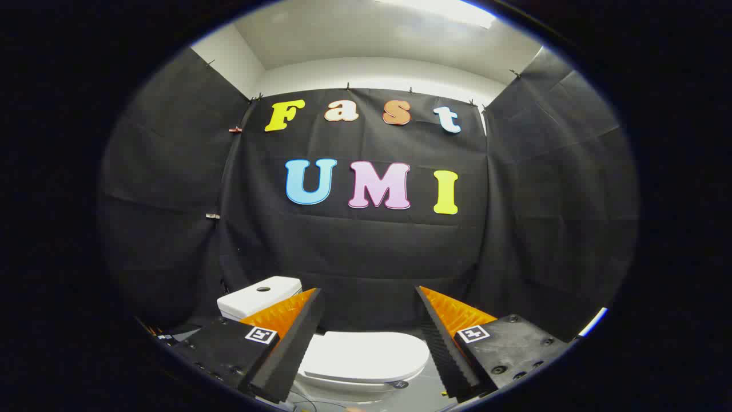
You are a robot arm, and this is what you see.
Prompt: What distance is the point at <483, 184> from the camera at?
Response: 103.3 cm

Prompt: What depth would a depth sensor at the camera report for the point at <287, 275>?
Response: 93.3 cm

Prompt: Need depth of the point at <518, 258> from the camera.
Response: 72.4 cm

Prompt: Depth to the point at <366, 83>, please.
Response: 123.6 cm

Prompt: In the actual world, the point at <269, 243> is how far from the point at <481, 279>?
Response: 126.2 cm

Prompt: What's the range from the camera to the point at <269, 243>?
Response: 95.1 cm

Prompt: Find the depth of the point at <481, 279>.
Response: 90.7 cm

